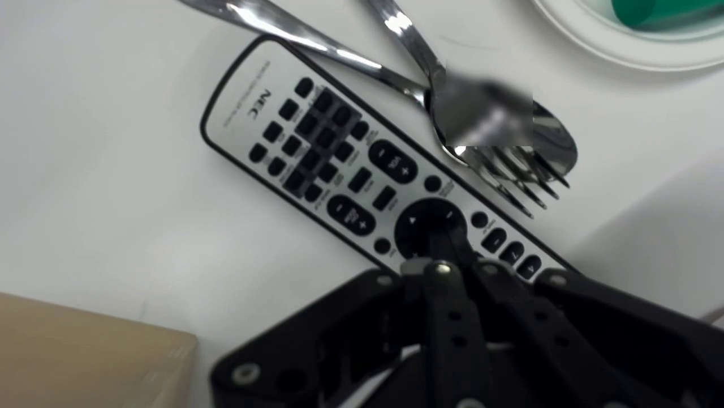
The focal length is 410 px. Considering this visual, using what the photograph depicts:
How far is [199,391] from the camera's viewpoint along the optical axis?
79 mm

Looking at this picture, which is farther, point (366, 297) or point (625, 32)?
point (625, 32)

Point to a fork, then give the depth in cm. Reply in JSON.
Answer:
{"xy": [483, 113], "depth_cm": 17.0}

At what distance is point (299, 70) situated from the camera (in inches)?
6.25

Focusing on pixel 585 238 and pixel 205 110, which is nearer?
pixel 205 110

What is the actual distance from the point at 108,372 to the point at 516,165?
0.18m

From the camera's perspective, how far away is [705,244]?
196 mm

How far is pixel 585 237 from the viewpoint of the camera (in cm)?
19.2

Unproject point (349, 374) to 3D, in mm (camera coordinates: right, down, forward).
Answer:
(-4, 45, 110)

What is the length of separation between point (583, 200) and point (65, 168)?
22.5 cm

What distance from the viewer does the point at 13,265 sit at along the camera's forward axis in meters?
0.18

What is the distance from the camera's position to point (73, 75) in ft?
0.55

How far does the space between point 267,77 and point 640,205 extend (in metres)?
0.17

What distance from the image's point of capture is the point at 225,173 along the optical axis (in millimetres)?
177

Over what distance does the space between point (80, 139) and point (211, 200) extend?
0.188 ft

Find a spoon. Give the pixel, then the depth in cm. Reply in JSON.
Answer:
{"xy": [557, 141], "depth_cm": 17.1}

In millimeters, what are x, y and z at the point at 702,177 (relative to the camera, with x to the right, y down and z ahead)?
(153, -13, 189)

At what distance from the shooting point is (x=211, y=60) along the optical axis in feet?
0.55

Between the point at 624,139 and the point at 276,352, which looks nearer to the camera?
the point at 276,352
